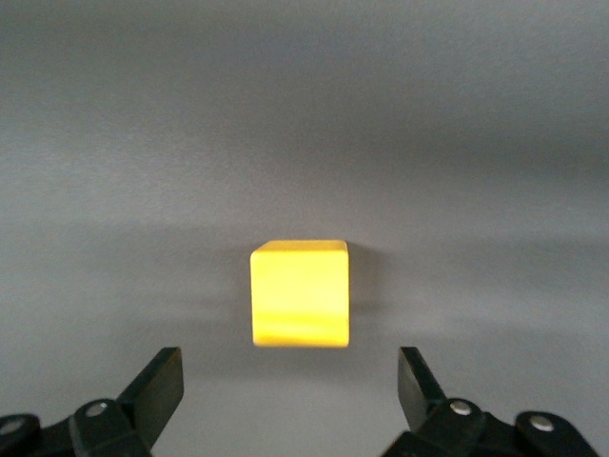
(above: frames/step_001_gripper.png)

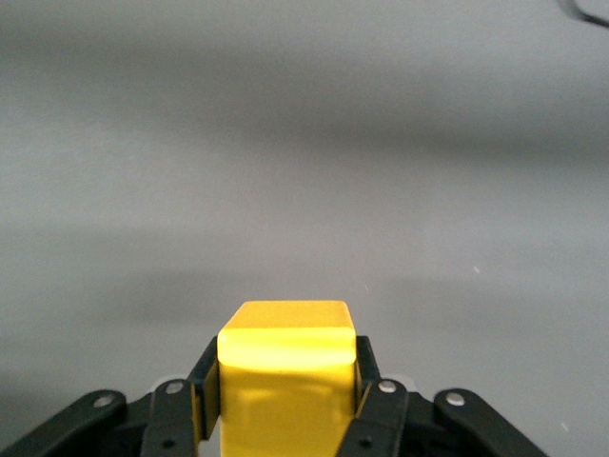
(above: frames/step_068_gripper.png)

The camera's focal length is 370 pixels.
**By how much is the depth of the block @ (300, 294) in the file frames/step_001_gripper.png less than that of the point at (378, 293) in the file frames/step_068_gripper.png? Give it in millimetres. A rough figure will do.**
222

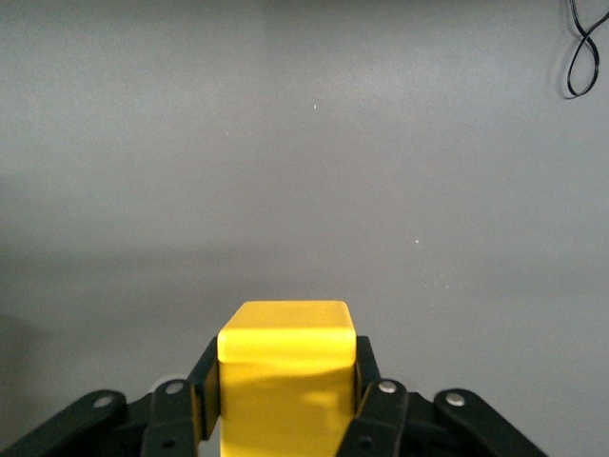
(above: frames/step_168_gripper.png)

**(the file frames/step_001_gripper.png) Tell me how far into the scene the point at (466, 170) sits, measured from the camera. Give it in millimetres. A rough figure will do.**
223

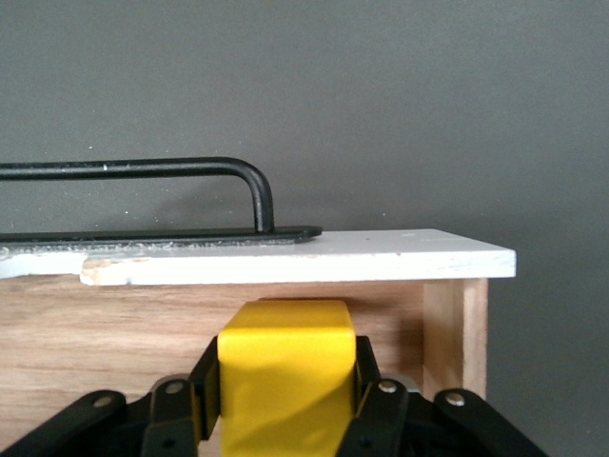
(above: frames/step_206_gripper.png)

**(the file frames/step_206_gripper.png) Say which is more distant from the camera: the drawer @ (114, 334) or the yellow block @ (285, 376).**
drawer

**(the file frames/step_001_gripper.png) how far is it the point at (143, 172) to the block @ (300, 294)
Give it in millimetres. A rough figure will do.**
130

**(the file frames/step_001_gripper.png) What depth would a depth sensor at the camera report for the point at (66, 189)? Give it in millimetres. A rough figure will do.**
237

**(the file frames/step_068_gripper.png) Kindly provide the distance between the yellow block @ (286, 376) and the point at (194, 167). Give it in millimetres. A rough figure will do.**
298

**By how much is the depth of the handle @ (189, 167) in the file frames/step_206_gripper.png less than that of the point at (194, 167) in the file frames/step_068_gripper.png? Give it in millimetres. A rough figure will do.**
238

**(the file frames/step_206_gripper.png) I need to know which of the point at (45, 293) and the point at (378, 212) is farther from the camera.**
point at (378, 212)

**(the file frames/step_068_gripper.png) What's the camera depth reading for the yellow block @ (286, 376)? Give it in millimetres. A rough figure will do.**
133

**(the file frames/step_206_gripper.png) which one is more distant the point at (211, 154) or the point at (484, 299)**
point at (211, 154)

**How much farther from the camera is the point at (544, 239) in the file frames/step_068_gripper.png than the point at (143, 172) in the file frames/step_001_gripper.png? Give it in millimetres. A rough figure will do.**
176

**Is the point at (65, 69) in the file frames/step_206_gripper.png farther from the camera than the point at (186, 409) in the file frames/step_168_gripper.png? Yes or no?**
yes

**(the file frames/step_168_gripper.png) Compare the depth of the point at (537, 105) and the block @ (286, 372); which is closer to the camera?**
block @ (286, 372)

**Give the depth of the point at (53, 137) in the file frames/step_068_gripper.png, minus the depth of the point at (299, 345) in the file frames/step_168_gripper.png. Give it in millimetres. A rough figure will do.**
243

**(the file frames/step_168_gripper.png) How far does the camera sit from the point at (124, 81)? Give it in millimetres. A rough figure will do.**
481

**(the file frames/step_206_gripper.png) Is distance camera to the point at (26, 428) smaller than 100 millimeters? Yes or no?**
no

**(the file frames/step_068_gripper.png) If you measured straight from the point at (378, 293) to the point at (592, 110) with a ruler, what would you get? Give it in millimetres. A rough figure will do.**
302

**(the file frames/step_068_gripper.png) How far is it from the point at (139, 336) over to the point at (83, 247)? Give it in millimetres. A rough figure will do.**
114

